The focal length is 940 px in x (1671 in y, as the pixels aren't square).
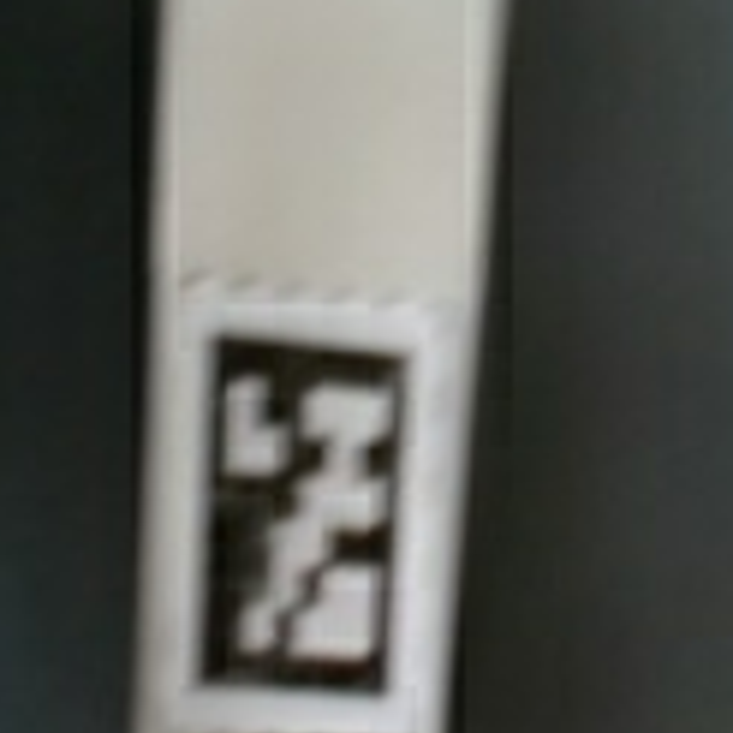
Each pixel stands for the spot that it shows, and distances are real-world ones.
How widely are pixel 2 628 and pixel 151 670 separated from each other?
0.122 ft

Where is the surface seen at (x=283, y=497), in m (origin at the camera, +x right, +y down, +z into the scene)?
(-0.008, 0.007, 0.092)

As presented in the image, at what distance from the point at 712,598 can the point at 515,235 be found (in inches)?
1.58

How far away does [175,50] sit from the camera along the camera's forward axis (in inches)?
3.42

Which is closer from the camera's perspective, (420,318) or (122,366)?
(420,318)

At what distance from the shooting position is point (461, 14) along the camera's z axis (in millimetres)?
89

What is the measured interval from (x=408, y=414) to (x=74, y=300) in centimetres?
4.8

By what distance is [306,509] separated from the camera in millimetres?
92

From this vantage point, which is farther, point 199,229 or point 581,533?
point 581,533

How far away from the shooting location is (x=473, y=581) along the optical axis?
0.411 feet

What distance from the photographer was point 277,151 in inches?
3.48

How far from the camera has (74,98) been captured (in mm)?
116

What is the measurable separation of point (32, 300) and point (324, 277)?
1.81 inches

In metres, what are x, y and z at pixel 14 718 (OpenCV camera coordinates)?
(-0.045, 0.025, 0.121)

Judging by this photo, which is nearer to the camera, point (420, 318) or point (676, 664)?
point (420, 318)

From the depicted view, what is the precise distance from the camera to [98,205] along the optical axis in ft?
0.383

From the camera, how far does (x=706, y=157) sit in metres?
0.124

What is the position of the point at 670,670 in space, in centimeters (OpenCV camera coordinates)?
(4.2, 2.4, 12.9)

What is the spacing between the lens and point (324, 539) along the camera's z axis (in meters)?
0.093
